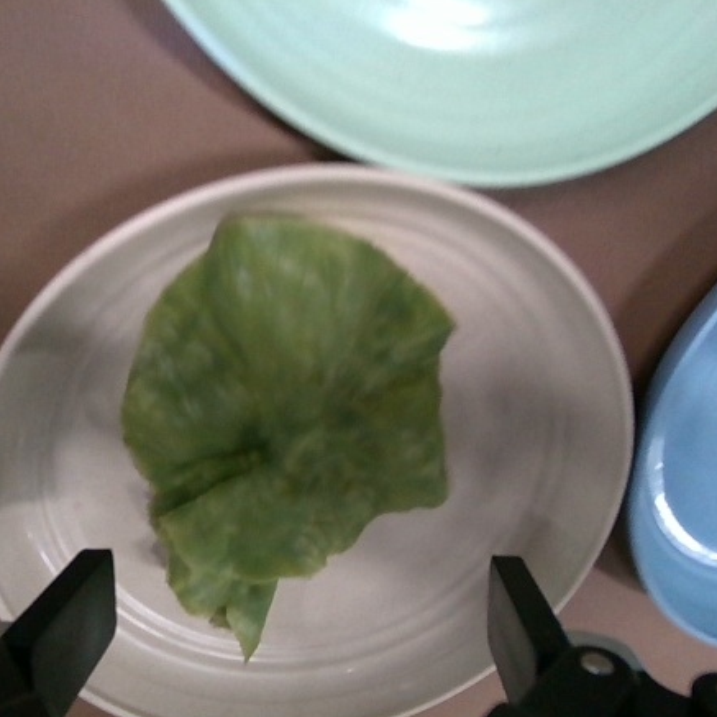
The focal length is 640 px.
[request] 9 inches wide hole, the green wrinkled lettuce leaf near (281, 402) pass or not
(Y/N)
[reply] Y
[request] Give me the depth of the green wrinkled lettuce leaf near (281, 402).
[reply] ~6.5 inches
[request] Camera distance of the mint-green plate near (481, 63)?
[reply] ~6.6 inches
